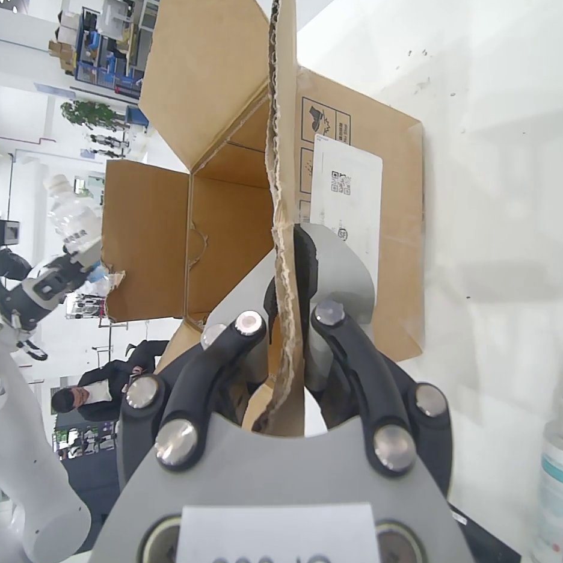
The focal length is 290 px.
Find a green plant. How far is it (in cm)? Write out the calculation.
Pixel: (82, 113)
Edge pixels: (62, 114), (119, 115)
Span in the image = √((119 − 62)² + (115 − 114)²) = 57 px
Physical span ≈ 98.0 cm
Distance = focal length × physical span ÷ span in the image = 290 × 98.0 ÷ 57 = 498.6 cm
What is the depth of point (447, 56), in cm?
26.9
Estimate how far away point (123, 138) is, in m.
5.78
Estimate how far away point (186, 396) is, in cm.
6.5
